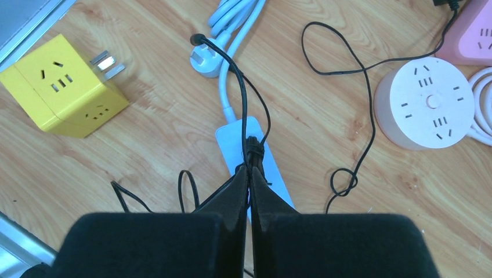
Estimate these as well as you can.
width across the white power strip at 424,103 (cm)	10.4
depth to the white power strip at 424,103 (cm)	26.4
